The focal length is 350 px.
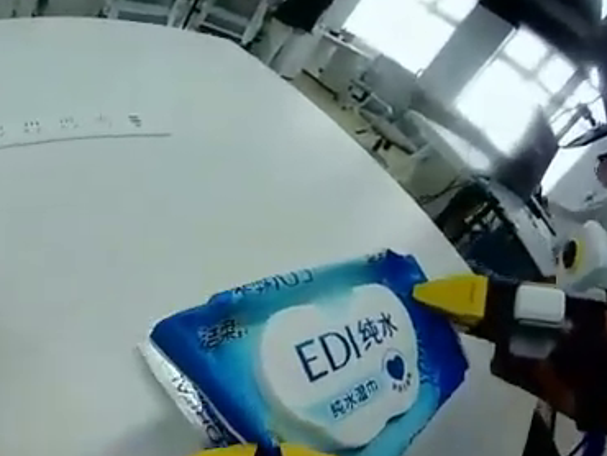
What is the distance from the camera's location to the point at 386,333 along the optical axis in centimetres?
16.9

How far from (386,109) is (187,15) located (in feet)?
6.195

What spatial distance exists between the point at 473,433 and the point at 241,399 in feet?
1.031

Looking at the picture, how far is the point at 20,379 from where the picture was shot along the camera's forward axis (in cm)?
13.0

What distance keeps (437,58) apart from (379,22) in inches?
36.70

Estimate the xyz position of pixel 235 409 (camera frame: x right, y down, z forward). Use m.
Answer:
(-0.023, 0.063, 0.107)

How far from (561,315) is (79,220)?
33.3cm

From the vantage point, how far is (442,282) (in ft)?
0.651

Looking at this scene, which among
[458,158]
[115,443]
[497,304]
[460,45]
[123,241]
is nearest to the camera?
[115,443]

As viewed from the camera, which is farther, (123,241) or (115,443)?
(123,241)

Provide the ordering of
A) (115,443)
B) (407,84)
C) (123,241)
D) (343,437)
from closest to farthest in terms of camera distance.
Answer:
(343,437) → (115,443) → (123,241) → (407,84)

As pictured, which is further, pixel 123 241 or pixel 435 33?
pixel 435 33

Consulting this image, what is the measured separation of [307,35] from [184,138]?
3.407m

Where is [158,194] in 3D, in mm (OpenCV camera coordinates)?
(-132, -34, 298)

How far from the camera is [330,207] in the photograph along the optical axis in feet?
1.461

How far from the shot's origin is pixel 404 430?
0.470 feet

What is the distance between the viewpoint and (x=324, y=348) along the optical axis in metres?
0.139

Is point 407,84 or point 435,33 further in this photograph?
point 435,33

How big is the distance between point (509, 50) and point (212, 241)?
175.93 inches

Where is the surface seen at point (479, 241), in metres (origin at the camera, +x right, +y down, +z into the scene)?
(0.914, 0.041, 1.632)

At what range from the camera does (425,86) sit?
3944 millimetres

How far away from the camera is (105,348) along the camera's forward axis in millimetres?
175

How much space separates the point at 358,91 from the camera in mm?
4008
